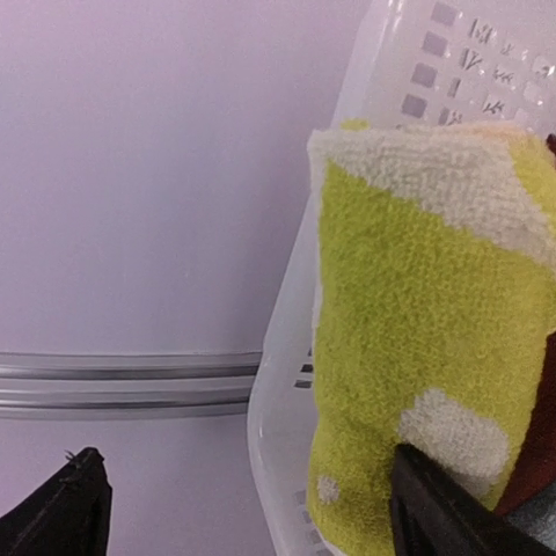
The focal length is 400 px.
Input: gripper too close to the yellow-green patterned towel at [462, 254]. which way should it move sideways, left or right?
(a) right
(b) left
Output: b
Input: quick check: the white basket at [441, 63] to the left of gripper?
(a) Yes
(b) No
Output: b
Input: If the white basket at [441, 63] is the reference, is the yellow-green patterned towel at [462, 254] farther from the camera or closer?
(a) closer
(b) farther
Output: a
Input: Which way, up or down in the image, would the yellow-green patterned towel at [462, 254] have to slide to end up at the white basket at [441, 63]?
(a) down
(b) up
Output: b
